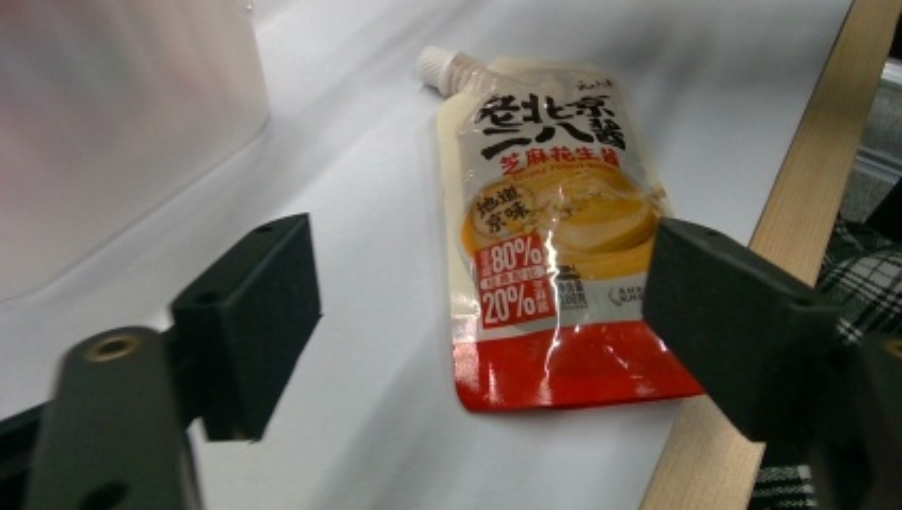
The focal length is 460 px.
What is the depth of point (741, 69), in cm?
24.1
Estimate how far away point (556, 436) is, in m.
0.138
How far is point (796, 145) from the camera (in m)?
0.212
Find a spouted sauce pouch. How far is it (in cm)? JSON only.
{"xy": [552, 241], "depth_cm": 15.4}
